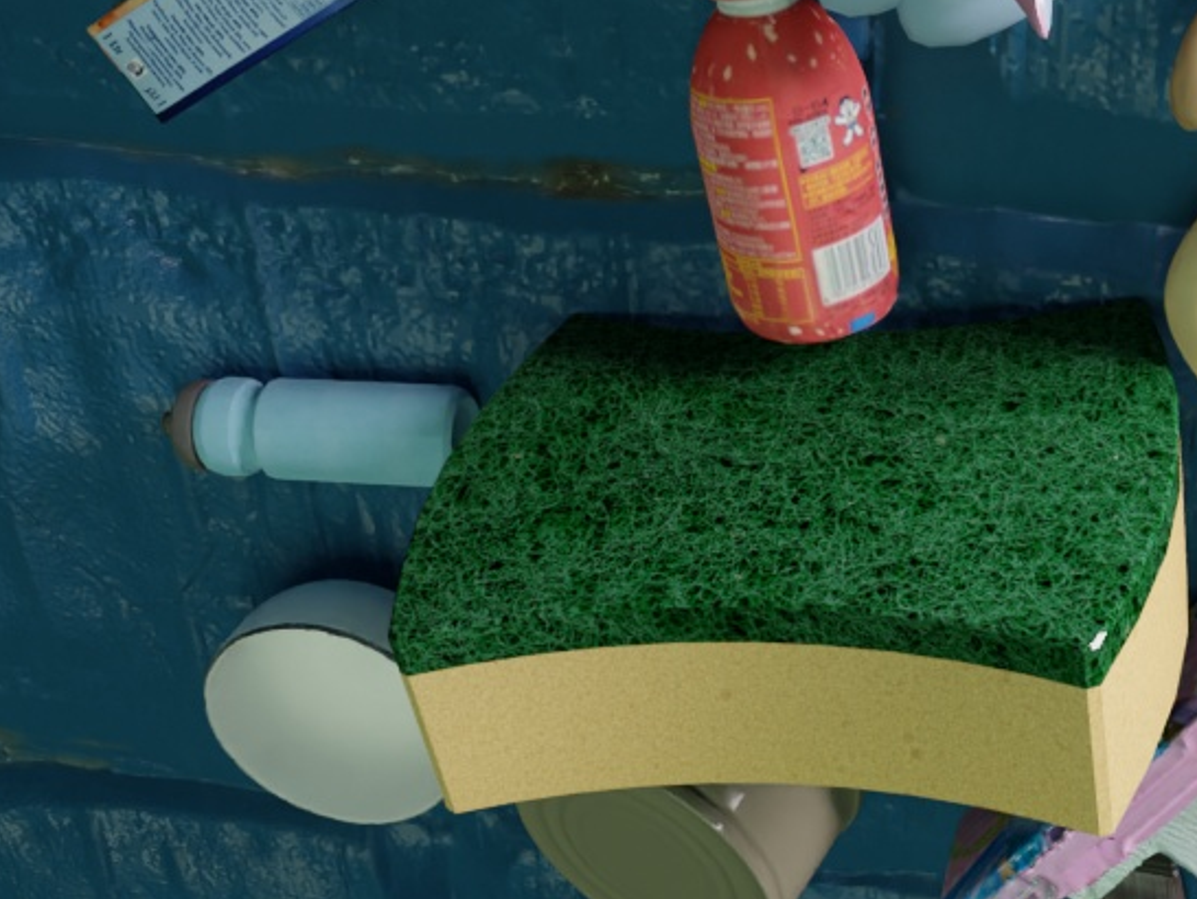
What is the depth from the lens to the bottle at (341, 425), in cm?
80.1
